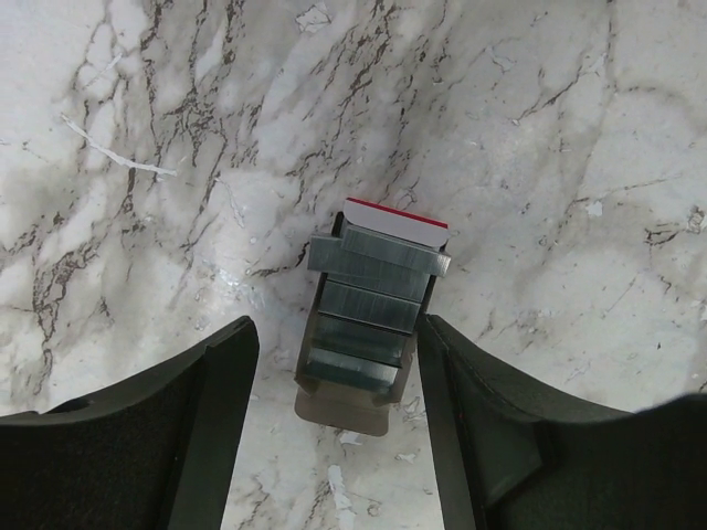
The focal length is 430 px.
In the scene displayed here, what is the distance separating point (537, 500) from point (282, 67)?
145 mm

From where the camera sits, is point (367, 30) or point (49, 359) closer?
point (367, 30)

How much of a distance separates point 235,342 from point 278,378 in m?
0.059

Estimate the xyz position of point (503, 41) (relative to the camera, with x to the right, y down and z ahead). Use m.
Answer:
(0.051, -0.080, 0.149)

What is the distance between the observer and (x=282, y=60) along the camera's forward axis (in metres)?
0.148

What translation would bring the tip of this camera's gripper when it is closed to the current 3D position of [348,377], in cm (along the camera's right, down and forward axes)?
(0.4, 2.3, 1.8)

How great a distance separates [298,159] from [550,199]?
9.5 centimetres

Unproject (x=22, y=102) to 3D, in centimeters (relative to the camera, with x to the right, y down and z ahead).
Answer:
(-11.6, -5.8, 14.8)

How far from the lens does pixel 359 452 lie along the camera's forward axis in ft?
0.601

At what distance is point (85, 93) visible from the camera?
5.83 inches

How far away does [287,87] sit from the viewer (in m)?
0.150

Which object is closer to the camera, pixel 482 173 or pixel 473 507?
pixel 473 507

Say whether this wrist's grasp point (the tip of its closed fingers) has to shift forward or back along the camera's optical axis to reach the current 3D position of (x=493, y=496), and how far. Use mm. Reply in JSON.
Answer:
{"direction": "back", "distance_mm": 79}

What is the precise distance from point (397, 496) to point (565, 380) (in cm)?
8.8

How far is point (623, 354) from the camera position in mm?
177

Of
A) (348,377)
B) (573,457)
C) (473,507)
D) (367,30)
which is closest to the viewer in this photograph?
(573,457)

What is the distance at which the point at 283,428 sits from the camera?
0.588ft

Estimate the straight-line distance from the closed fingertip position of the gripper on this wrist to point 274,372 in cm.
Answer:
4.2

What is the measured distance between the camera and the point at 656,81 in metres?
0.154

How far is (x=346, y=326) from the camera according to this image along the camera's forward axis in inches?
6.33

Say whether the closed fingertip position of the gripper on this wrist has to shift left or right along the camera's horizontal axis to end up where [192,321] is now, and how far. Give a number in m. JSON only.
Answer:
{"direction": "left", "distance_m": 0.057}

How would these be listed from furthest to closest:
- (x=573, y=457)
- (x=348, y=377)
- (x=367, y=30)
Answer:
(x=348, y=377) > (x=367, y=30) > (x=573, y=457)

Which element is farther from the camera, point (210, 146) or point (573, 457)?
point (210, 146)

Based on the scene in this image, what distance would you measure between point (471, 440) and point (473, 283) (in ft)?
0.303

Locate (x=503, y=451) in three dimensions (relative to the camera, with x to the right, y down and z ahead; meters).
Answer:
(0.022, 0.027, 0.066)

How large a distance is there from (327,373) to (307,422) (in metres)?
0.028

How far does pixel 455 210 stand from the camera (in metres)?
0.162
